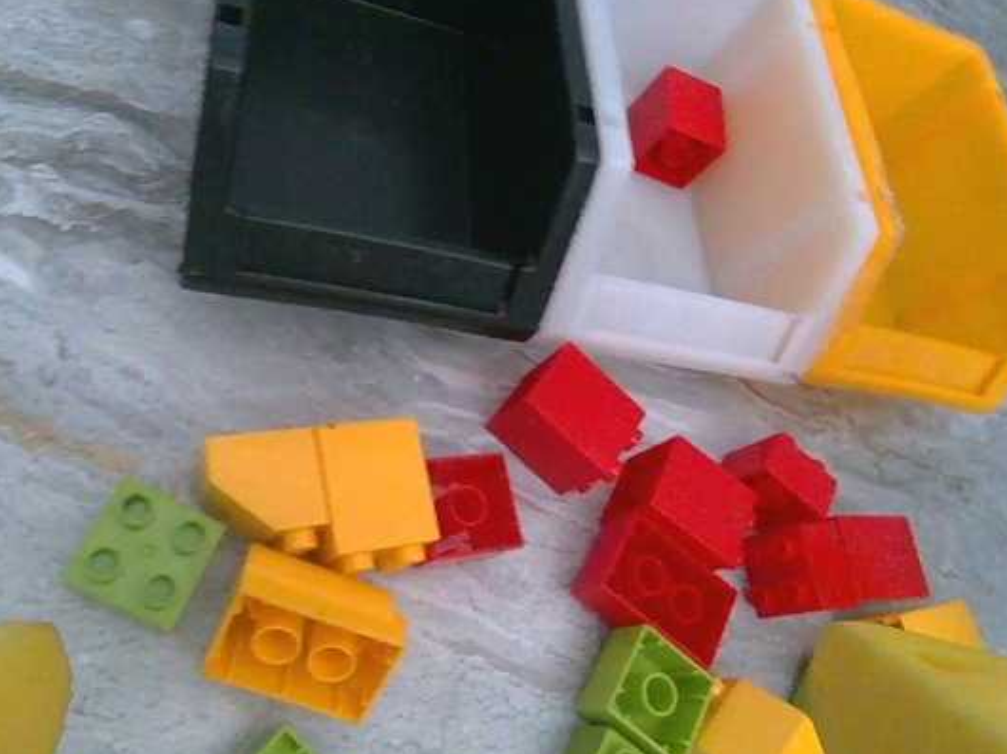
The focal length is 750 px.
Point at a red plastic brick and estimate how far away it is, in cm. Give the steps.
Position in the image: (567, 420)
Edge pixels: (530, 466), (612, 384)
Size in pixels = sqrt((612 - 530)**2 + (466 - 384)**2) = 116 px
Actual size ~ 4.1 cm
Depth = focal length * actual size / size in pixels = 750 * 4.1 / 116 = 26.5 cm
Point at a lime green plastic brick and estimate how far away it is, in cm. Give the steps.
Position in the image: (149, 546)
Edge pixels: (116, 606), (172, 498)
Size in pixels = sqrt((172 - 116)**2 + (606 - 498)**2) = 122 px
Actual size ~ 3.1 cm
Depth = focal length * actual size / size in pixels = 750 * 3.1 / 122 = 19.1 cm
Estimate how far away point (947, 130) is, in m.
0.371
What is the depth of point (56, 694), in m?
0.091
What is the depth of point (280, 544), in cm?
21.2
